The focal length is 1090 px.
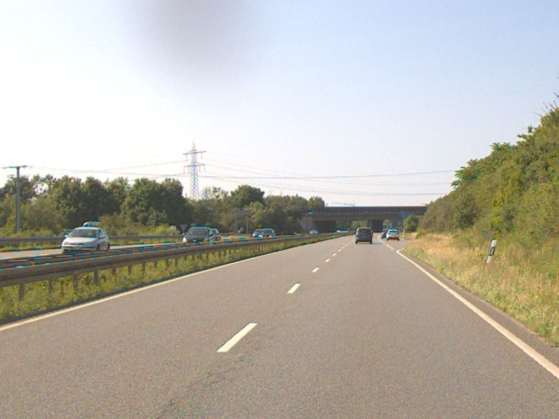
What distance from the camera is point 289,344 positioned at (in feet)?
46.2

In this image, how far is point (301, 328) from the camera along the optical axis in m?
16.4

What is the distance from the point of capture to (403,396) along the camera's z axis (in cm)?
975

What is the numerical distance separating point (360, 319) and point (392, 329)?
167cm

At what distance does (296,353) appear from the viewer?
13.2 metres

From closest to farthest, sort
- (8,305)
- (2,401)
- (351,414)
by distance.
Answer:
(351,414)
(2,401)
(8,305)

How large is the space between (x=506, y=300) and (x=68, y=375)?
10.9 meters

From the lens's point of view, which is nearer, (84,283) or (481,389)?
(481,389)

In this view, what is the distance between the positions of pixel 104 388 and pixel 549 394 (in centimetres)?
409

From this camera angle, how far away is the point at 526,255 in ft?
132

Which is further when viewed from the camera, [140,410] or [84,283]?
[84,283]

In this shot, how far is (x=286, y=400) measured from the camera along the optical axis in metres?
9.51

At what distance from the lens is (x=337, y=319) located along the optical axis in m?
17.7

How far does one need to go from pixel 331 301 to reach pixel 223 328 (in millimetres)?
6336

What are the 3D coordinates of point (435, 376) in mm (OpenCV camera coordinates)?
(1583, 1622, 10984)

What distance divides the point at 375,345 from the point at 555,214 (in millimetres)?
25793

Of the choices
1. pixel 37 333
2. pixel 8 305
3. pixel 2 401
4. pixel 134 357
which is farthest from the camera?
pixel 8 305

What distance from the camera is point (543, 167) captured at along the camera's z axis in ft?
149

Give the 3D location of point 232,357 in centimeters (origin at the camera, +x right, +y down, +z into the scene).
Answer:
(-54, 163, 1275)

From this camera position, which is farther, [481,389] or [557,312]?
[557,312]

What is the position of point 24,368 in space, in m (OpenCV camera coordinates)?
(-2.70, 1.61, 11.91)

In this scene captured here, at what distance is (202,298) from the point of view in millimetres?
23239

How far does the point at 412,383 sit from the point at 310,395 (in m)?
1.18
